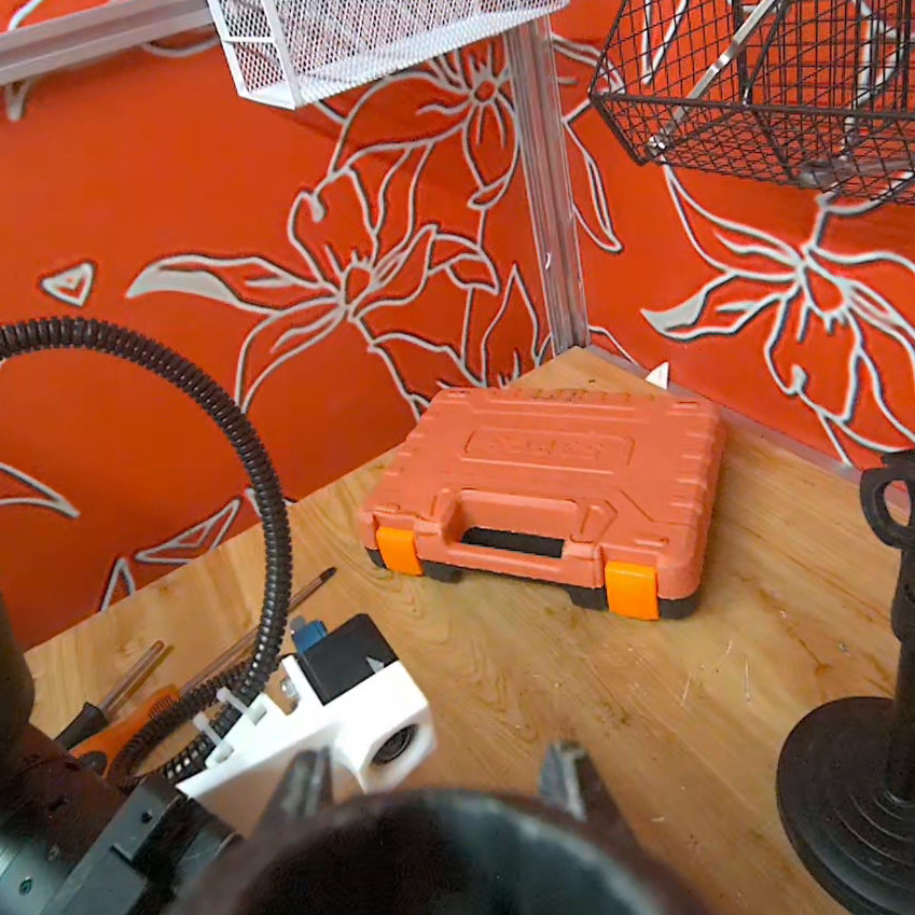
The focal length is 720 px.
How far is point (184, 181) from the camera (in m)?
0.638
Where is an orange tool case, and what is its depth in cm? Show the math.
Location: (530, 485)
Endpoints: (390, 462), (709, 516)
Size in the image = sqrt((709 - 390)^2 + (516 - 462)^2) = 324 px
True size ≈ 26.7 cm
Depth = focal length * true size / size in the image = 720 * 26.7 / 324 = 59.3 cm
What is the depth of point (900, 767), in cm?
35.3
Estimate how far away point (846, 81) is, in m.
0.484
